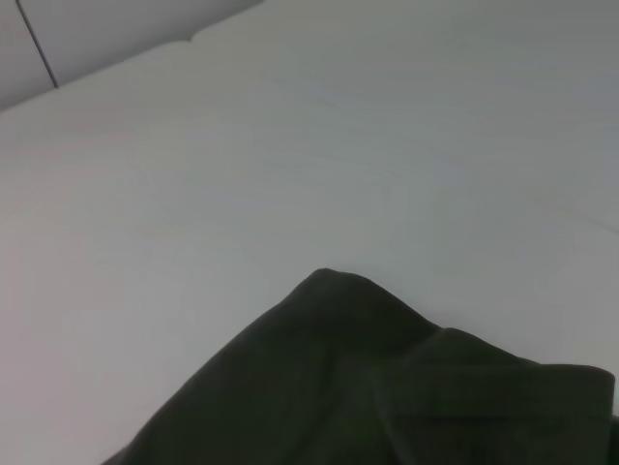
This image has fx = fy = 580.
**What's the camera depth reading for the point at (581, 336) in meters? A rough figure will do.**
around 0.31 metres

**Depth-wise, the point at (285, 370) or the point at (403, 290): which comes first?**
the point at (285, 370)

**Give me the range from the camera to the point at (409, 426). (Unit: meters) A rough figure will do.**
around 0.25 metres

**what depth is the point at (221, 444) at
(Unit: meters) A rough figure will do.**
around 0.26 metres

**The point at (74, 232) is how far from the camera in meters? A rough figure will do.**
around 0.44 metres

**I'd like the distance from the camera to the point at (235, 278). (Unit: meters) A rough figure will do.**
around 0.38 metres

